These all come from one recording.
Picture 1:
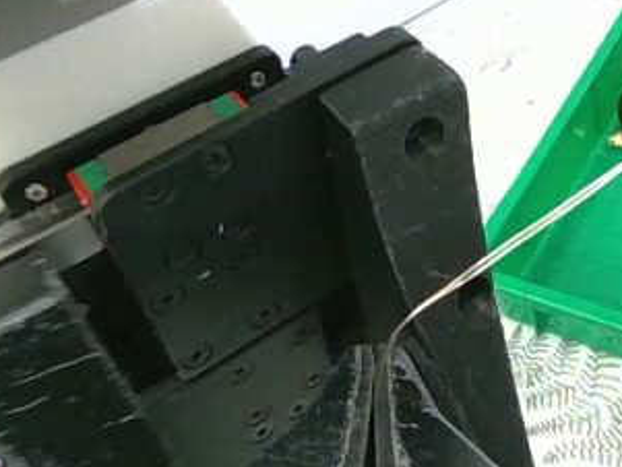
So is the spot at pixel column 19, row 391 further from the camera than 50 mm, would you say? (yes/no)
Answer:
yes
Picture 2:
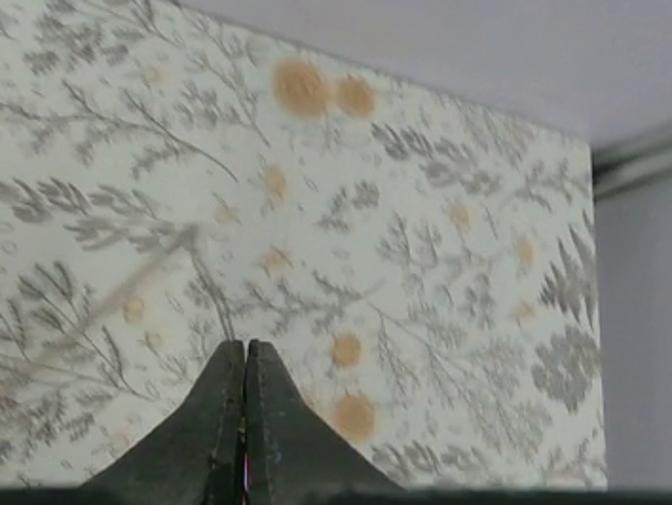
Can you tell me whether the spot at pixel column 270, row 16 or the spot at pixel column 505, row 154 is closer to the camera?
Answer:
the spot at pixel column 270, row 16
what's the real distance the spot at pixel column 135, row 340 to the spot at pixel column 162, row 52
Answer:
approximately 167 mm
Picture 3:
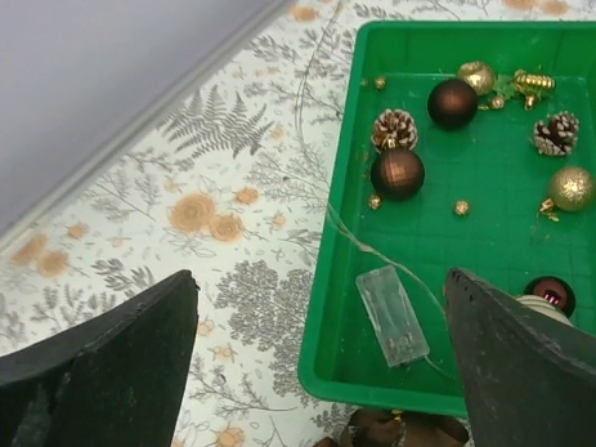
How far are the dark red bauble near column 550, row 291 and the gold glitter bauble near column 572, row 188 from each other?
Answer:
approximately 98 mm
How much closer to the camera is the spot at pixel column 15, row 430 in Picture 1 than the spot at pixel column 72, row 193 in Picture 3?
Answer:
440 mm
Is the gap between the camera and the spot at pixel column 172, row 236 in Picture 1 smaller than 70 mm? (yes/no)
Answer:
no
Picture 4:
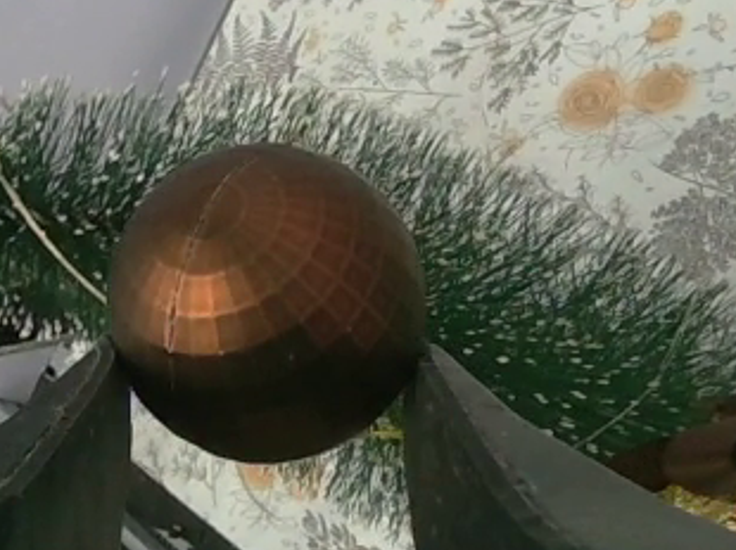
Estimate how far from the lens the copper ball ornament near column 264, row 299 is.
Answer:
approximately 124 mm
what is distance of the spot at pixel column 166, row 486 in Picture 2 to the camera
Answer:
approximately 75 mm
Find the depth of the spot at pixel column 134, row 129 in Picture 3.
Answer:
approximately 580 mm
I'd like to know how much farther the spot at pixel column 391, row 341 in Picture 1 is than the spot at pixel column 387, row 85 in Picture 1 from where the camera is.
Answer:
approximately 20 mm
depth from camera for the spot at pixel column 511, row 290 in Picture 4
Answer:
approximately 223 mm
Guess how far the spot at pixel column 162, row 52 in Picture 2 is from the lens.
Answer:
approximately 420 mm
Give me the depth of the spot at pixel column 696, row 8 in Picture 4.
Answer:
approximately 525 mm
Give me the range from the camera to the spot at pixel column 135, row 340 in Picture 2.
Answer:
approximately 373 mm
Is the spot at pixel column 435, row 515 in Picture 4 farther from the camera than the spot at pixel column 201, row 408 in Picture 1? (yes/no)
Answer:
no
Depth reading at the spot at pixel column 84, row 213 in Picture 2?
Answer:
approximately 374 mm
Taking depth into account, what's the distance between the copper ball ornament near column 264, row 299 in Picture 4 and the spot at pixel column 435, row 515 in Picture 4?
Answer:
approximately 35 mm
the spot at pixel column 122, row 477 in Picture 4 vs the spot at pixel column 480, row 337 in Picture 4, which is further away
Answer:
the spot at pixel column 480, row 337 in Picture 4
